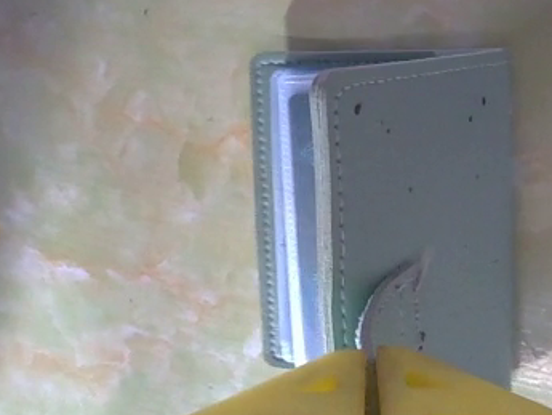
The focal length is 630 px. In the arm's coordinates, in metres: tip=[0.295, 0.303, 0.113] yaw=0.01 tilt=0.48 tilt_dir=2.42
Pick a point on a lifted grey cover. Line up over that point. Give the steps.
Lifted grey cover: pixel (412, 201)
Where the gripper would land: (449, 275)
Offset right in the picture ≈ -0.006 m
Offset up in the picture ≈ 0.018 m
Picture right, in the arm's axes = (cos(yaw), sin(yaw)) = (cos(0.01), sin(0.01)) = (1.000, 0.010)
Picture up, in the arm's axes = (-sin(yaw), cos(yaw)) = (-0.010, 1.000)
Move = offset right · picture right + offset up · picture up = -0.006 · (1.000, 0.010) + 0.018 · (-0.010, 1.000) = (-0.006, 0.018) m
Goal = tip + move = (0.295, 0.303) + (-0.006, 0.018) = (0.289, 0.321) m
Length of the move = √((-0.006)² + 0.018²) = 0.019 m
Lined up before moving (within 0.02 m)? 0.019 < 0.02, so yes
